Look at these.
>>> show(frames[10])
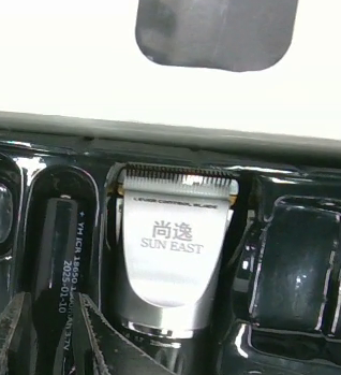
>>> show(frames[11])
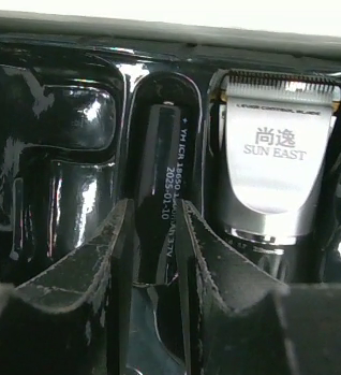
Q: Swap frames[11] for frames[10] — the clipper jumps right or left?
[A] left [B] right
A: A
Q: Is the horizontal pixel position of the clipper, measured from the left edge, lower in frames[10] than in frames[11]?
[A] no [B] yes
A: B
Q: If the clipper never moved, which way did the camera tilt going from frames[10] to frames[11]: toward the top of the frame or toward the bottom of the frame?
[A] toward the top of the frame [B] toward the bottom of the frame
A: B
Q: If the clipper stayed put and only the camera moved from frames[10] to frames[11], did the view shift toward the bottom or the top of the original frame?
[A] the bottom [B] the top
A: A
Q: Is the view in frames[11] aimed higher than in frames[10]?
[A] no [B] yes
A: A
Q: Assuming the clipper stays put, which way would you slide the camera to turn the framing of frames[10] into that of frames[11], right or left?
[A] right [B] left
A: B
